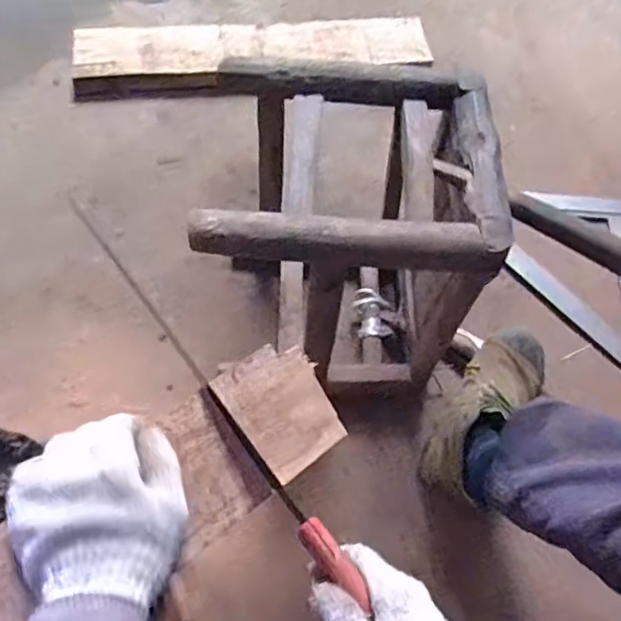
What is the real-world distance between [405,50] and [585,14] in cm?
54.4

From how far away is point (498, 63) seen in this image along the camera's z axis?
46.35 inches

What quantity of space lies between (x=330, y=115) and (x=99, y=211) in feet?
1.48

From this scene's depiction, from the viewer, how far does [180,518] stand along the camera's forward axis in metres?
0.42

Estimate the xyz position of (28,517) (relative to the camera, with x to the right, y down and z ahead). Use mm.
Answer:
(-191, 140, 388)

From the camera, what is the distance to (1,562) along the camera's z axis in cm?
40.7

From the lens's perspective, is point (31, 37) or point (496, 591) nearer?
point (496, 591)

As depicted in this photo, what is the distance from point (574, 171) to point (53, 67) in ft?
3.42

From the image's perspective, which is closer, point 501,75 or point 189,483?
point 189,483

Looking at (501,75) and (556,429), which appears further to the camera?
(501,75)

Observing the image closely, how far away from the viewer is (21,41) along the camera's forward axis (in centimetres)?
124.4

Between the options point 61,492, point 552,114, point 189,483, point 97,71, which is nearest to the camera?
point 61,492

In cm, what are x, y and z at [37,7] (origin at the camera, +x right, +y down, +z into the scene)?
(-58.9, -65.3, 123.4)

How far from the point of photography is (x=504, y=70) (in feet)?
3.87

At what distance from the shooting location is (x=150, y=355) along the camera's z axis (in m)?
0.87

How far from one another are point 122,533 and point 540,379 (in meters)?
0.61

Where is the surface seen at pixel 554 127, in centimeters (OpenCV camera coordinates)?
(49.7, -37.2, 116.5)

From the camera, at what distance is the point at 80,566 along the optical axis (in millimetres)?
377

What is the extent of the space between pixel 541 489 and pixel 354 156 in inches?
27.69

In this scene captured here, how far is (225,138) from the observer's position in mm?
1084

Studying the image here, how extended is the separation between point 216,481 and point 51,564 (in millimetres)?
133

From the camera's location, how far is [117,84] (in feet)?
3.44

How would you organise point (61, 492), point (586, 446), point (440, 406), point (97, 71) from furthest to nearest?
point (97, 71) > point (440, 406) > point (586, 446) > point (61, 492)
